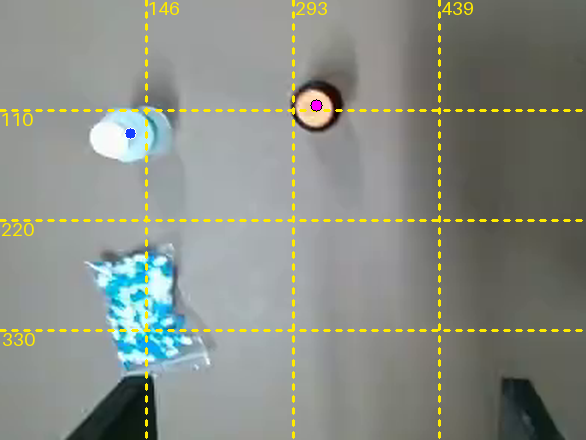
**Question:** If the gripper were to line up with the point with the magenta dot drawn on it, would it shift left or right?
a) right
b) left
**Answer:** b)

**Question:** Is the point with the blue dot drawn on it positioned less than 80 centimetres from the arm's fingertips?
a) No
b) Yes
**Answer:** b)

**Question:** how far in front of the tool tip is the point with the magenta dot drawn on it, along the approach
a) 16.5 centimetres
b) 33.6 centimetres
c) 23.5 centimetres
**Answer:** b)

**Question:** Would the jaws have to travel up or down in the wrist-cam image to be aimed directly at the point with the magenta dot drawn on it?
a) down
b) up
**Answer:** b)

